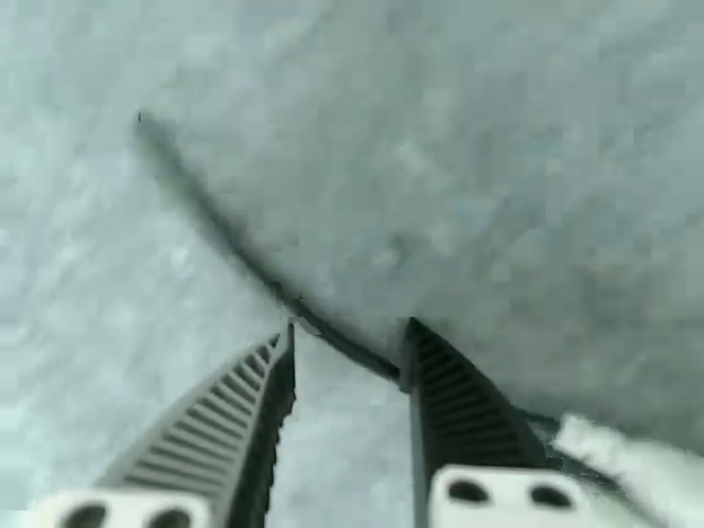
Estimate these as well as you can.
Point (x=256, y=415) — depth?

roughly 9 cm

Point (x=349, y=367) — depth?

roughly 14 cm

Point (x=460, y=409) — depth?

roughly 10 cm

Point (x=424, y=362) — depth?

roughly 11 cm

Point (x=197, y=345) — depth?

roughly 14 cm

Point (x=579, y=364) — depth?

roughly 13 cm

